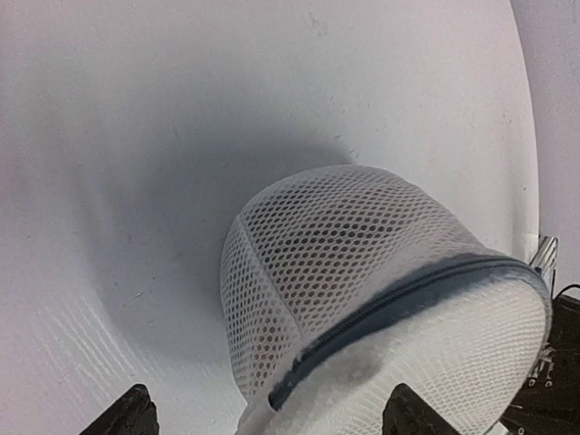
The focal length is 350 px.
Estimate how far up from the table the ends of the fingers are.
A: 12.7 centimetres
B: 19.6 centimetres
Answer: A
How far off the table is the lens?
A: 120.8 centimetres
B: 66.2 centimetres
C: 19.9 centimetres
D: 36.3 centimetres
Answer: C
